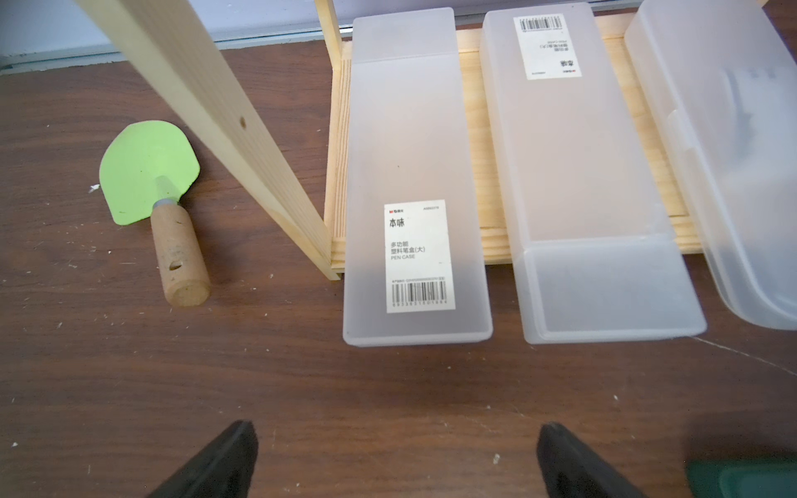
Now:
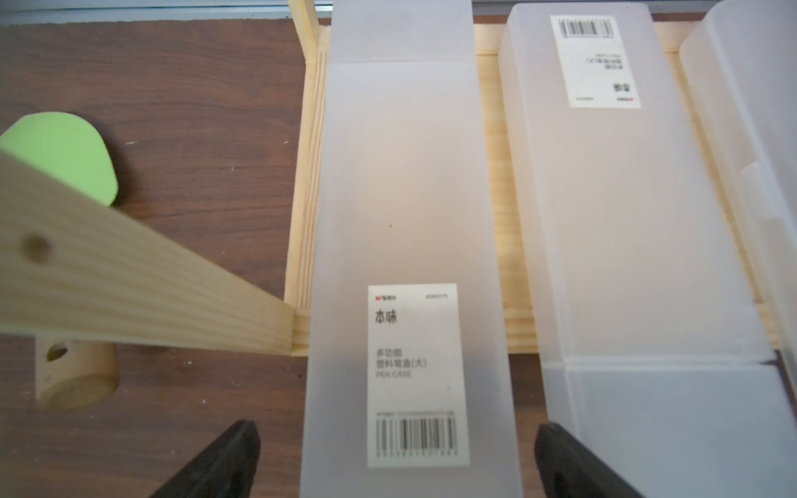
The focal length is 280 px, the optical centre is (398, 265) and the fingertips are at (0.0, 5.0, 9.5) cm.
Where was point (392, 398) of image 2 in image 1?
[402, 271]
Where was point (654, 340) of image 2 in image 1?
[588, 228]
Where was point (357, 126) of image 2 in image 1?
[373, 105]
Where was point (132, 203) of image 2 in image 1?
[207, 181]
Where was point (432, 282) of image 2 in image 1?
[428, 200]
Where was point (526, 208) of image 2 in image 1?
[498, 154]
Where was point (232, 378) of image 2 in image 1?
[286, 298]
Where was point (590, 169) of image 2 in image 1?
[542, 121]
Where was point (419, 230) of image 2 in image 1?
[418, 168]
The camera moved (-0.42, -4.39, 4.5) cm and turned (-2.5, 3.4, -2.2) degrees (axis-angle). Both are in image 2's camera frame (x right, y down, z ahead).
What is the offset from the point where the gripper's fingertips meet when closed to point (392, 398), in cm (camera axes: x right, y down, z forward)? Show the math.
Same point in image 1: (402, 271)
Lens distortion: small
Without the rotation = (402, 271) rotated by (2.5, -3.4, 2.2) degrees = (385, 259)
Parallax in y = 259 - 398 = -139 px
Pixels from centre = 259 - 265 = -6 px
Depth = (focal length · move down - pixels from centre · move ahead) / parallax = (280 · (-4.39) - (-6) · 4.5) / (-139) = (-1229.2 - (-27)) / (-139) = -1202.2 / (-139) = 8.6 cm
Right of the camera ≈ -0.2 cm
Down from the camera ≈ 3.8 cm
Offset = (right, down, depth) - fingertips = (-0.2, 3.8, 8.6) - (0.0, 5.0, 9.5) = (-0.2, -1.2, -0.9) cm
Is that point where the fingertips would close? maybe
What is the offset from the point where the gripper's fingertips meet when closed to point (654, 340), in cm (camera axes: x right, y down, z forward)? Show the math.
Same point in image 1: (588, 228)
Lens distortion: small, but non-square pixels can throw off triangulation
Estimated depth ≈ 10.0 cm
Right of the camera ≈ 9.2 cm
Down from the camera ≈ 2.5 cm
Offset = (right, down, depth) - fingertips = (9.2, 2.5, 10.0) - (0.0, 5.0, 9.5) = (9.2, -2.5, 0.5) cm
Is that point where the fingertips would close? no
